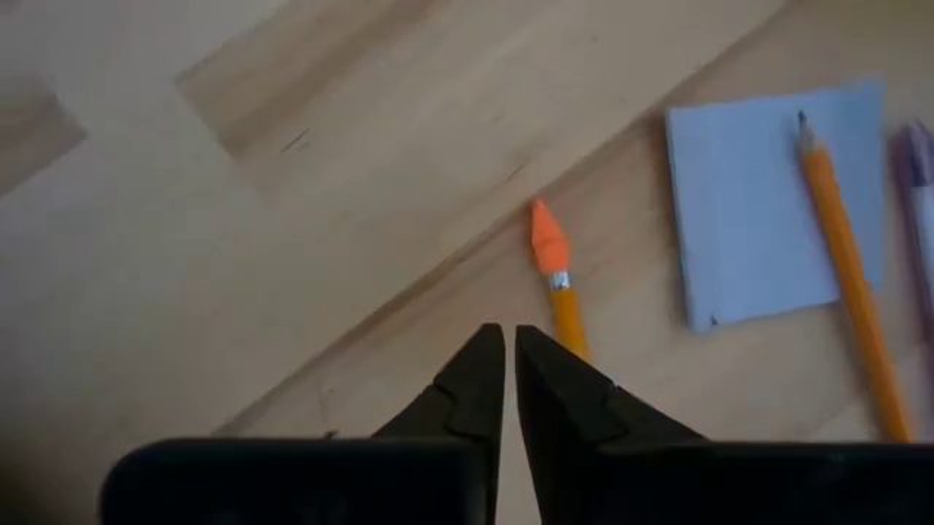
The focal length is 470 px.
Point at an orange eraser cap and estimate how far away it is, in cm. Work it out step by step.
Location: (549, 241)
Opposite edges: (539, 198), (557, 272)
Apparent size = √((557 - 539)² + (272 - 198)²) = 76 px
Physical size ≈ 2.5 cm
Depth = focal length · physical size / apparent size = 470 · 2.5 / 76 = 15.5 cm
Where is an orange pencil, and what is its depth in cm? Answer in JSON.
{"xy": [815, 158], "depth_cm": 16.2}
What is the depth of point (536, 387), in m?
0.083
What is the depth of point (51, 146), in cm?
13.9
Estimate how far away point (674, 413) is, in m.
0.170
